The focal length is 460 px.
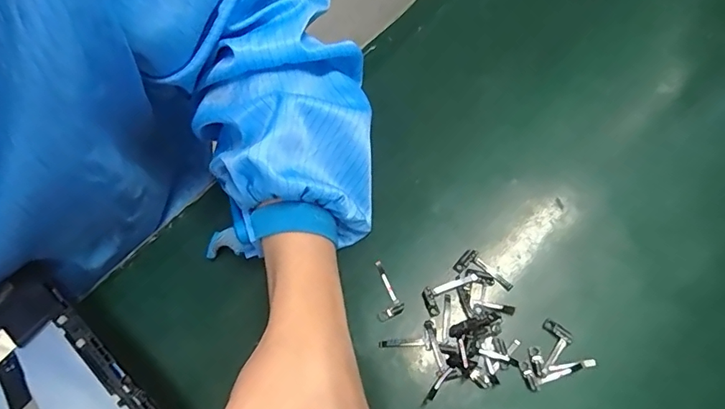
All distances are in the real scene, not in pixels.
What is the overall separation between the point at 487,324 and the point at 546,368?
0.042m

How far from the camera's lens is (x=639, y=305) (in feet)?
0.939

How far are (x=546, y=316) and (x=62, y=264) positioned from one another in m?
0.330

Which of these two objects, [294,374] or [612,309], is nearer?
[294,374]

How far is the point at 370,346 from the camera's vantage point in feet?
0.951

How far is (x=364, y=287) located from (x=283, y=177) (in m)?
0.099

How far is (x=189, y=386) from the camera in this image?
305 millimetres

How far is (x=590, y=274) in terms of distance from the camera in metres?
0.294

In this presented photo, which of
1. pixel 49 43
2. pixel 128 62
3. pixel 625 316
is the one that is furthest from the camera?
pixel 625 316

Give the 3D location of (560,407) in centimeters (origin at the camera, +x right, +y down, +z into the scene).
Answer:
(11.6, 11.8, 26.8)

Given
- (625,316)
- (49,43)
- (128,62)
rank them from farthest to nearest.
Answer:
(625,316) > (128,62) > (49,43)

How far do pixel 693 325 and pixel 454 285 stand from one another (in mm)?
146

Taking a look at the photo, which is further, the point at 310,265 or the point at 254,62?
the point at 254,62

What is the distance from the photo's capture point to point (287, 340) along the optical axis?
0.773 feet

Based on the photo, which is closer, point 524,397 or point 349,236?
point 524,397

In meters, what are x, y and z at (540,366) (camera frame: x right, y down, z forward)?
(0.107, 0.097, 0.275)

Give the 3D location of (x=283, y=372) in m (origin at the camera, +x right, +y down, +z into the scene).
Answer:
(-0.039, 0.083, 0.228)

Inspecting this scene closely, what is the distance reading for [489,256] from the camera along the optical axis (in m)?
0.303

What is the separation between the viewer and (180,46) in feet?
0.897

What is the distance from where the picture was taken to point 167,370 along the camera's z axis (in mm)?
309

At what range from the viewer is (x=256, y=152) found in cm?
24.7

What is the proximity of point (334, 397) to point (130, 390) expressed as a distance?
0.423ft

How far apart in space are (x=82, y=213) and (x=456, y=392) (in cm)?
25.8
